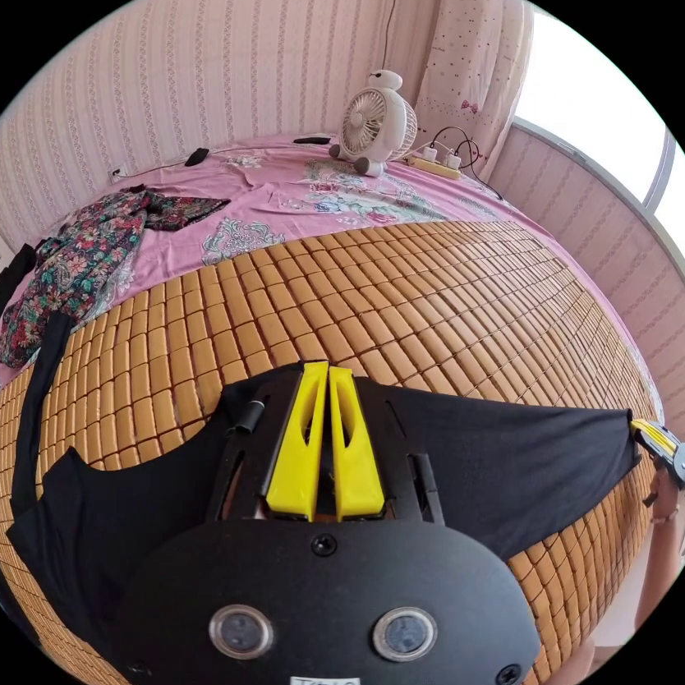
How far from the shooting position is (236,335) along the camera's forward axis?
23.1 centimetres

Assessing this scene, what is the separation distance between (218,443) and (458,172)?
47.02 inches

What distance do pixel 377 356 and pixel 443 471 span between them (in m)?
0.126

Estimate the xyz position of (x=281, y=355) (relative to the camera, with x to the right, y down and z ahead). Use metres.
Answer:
(-0.060, 0.012, 0.223)

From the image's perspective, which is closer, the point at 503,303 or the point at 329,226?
the point at 503,303

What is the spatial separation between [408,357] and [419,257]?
0.202 meters

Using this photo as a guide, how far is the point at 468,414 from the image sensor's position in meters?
0.198

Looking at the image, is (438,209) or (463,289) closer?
(463,289)

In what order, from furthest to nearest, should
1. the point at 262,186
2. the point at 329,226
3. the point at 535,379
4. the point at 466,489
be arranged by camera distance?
the point at 262,186 > the point at 329,226 > the point at 535,379 > the point at 466,489

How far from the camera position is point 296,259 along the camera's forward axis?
316 mm

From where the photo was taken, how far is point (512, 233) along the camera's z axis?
52.5 cm

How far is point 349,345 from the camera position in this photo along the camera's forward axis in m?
0.238

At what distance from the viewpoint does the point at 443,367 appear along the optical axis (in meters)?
0.235

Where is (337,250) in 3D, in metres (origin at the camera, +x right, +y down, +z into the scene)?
(-0.006, -0.139, 0.338)

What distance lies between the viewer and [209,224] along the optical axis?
37.6 cm

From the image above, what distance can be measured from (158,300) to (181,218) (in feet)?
0.891

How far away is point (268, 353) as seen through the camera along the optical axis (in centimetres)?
22.2

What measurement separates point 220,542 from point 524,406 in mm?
295

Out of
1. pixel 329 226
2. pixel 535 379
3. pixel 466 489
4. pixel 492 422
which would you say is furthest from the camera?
pixel 329 226

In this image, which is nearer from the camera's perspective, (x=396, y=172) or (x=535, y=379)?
(x=535, y=379)

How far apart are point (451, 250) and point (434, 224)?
104mm

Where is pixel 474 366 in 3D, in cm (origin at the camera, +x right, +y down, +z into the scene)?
(15.2, 2.5, 24.1)

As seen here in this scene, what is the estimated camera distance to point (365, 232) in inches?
15.05
